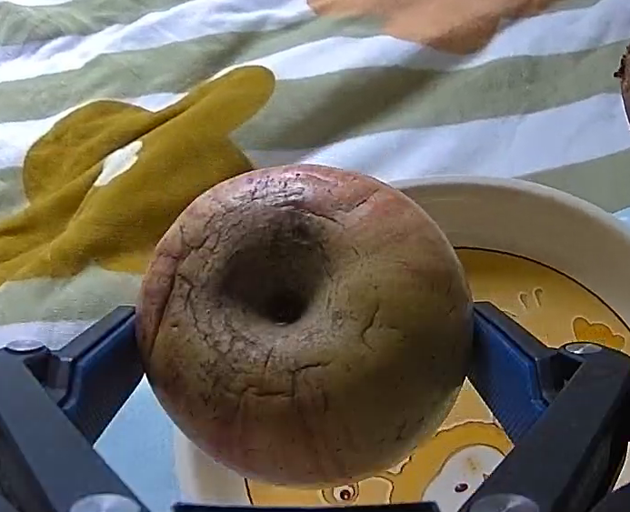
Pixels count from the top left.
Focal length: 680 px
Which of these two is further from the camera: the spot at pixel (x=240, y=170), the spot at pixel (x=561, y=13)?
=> the spot at pixel (x=561, y=13)
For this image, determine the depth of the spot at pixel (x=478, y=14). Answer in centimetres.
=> roughly 65.5 centimetres
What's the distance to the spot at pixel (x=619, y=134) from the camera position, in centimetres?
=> roughly 55.5 centimetres
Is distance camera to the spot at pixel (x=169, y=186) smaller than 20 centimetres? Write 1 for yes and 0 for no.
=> 0
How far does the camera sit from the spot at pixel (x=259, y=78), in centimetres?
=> roughly 59.9 centimetres
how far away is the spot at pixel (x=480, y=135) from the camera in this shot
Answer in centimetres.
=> roughly 57.4 centimetres
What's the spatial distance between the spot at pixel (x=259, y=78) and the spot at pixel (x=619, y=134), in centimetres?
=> roughly 33.1 centimetres
